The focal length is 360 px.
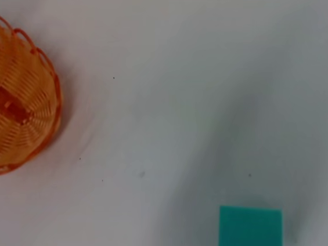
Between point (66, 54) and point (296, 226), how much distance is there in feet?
0.815

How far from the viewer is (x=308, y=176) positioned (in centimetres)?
29.8

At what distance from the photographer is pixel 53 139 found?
32.6 centimetres

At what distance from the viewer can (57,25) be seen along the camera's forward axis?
34.0 cm

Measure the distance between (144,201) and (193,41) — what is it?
0.148m

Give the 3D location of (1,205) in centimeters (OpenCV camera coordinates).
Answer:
(-14.5, 7.4, 32.3)

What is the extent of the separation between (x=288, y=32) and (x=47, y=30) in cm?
22.0

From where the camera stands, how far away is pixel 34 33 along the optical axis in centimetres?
34.2

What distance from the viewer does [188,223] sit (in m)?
0.303

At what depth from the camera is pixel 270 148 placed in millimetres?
304

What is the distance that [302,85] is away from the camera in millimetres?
308

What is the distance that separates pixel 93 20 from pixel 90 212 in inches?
6.87

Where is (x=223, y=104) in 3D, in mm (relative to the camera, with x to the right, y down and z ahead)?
(51, -16, 313)

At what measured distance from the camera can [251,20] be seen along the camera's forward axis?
12.60 inches
